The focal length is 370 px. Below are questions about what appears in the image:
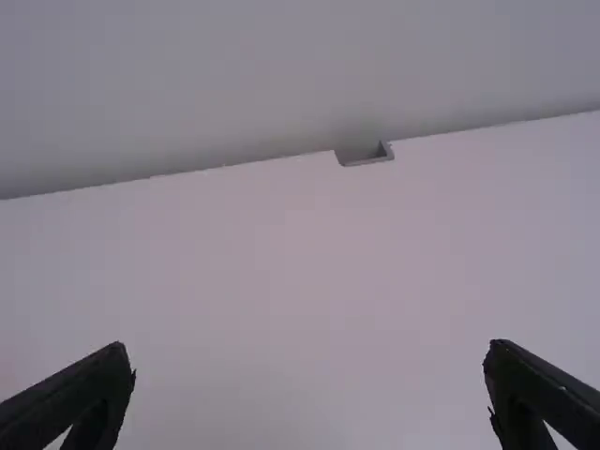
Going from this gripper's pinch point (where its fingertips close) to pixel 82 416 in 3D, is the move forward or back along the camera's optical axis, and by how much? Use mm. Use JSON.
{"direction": "back", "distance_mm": 19}

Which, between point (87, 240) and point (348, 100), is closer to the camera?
point (87, 240)

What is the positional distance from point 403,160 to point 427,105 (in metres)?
0.082

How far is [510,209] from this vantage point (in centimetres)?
38.4

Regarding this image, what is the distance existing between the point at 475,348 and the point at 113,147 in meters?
0.409

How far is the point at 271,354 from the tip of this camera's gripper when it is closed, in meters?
0.210

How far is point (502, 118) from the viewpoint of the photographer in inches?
19.33

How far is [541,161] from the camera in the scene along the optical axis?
428 millimetres

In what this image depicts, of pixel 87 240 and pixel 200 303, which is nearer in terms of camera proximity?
pixel 200 303

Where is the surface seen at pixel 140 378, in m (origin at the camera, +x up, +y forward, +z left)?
(-0.115, 0.280, 0.130)

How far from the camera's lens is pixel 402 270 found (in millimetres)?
339

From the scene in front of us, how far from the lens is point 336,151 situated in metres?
0.439

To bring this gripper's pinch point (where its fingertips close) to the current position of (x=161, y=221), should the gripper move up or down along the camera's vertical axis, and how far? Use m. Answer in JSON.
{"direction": "up", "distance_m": 0.041}

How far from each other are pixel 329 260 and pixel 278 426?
0.146 m

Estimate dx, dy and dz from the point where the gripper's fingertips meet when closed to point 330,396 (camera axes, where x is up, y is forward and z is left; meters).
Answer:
(-0.091, 0.179, -0.016)

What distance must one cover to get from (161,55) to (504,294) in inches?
14.95

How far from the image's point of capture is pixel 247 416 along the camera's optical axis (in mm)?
265

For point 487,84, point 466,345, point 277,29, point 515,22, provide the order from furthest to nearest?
point 487,84
point 515,22
point 277,29
point 466,345

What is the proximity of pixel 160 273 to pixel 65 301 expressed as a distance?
0.083 metres

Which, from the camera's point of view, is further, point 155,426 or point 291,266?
point 291,266

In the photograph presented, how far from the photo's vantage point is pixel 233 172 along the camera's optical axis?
416mm

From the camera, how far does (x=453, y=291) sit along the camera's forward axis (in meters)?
0.326

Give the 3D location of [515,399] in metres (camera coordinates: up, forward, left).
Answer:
(-0.039, 0.082, -0.047)

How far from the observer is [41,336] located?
30.0cm

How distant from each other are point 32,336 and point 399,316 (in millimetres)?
307

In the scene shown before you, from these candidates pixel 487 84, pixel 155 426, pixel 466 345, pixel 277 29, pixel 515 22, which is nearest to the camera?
pixel 155 426

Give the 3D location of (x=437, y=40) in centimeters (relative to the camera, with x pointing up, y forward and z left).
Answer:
(19.8, 38.3, -13.6)
